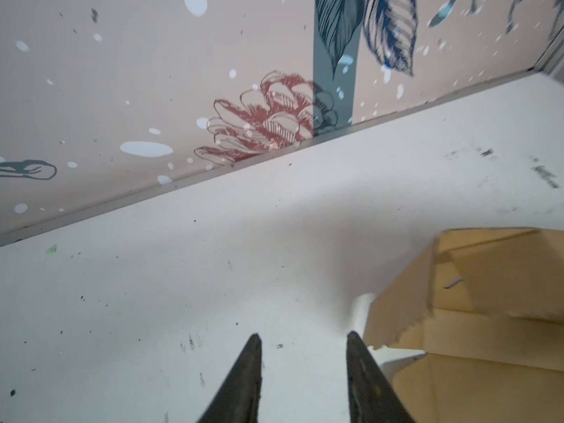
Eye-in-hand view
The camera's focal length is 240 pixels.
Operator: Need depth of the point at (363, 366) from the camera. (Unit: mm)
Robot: About 73 mm
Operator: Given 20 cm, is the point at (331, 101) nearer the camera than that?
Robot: No
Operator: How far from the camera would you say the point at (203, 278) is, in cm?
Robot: About 31.4 cm
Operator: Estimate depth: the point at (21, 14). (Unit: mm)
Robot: About 240 mm
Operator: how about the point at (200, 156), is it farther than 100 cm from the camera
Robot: No
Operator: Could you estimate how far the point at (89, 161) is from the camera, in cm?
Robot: About 36.1 cm
